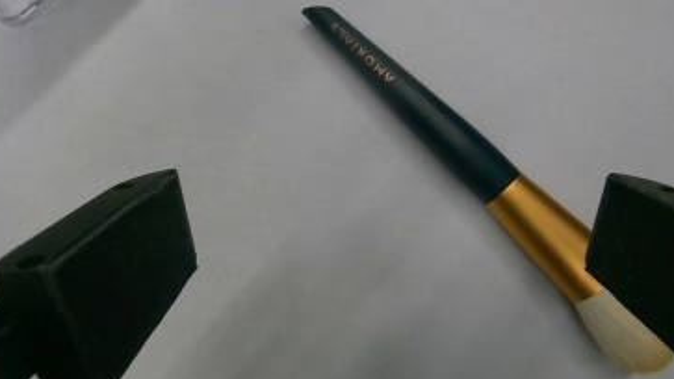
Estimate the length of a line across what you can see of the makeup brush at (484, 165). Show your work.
True span ≈ 15.7 cm
Opposite edges: (380, 48), (664, 367)
Apparent span = √((664 - 380)² + (367 - 48)²) = 427 px
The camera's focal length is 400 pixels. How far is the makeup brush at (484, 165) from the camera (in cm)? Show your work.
Depth = focal length · true span / apparent span = 400 · 15.7 / 427 = 14.7 cm
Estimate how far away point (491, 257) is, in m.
0.151
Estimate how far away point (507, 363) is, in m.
0.147
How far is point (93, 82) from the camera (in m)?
0.154
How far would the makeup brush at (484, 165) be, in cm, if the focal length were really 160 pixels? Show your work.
Depth = focal length · true span / apparent span = 160 · 15.7 / 427 = 5.9 cm
